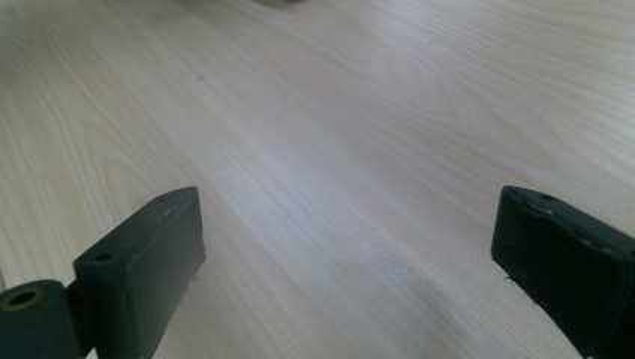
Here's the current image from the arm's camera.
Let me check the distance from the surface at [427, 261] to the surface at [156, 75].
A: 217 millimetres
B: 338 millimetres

A

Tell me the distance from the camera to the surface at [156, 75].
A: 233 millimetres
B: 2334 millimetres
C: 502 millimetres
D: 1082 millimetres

A

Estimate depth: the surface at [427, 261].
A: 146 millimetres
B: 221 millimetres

A

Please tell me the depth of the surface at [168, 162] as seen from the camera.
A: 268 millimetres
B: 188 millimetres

B

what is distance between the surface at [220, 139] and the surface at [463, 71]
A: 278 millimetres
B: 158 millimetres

B

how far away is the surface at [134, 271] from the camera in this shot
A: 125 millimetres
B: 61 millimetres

B

